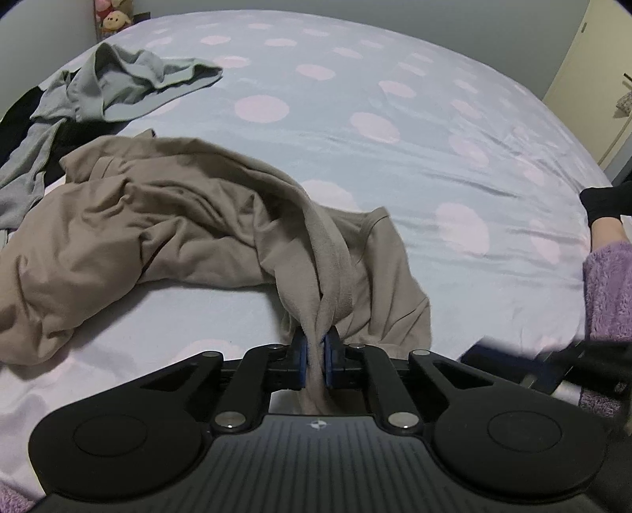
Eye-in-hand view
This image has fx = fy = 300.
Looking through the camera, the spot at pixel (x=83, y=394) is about 6 inches away.
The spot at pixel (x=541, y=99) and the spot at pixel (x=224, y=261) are 105 inches apart.
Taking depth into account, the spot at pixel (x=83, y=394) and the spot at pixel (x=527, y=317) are 15 inches apart.
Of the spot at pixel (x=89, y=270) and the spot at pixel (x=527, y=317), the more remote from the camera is the spot at pixel (x=527, y=317).
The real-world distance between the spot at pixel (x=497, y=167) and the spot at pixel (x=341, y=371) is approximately 17 inches.
